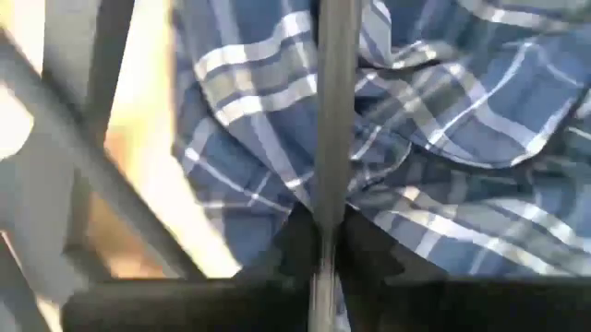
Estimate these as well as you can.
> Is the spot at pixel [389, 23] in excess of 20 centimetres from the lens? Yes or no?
no
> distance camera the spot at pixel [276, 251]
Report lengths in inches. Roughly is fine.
about 3 inches
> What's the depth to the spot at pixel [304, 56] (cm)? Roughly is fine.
about 11 centimetres
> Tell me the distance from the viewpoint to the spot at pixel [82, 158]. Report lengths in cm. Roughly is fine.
about 11 centimetres
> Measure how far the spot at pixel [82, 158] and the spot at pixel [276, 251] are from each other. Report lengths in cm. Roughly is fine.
about 9 centimetres
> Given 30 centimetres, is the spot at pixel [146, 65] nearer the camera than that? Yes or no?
yes
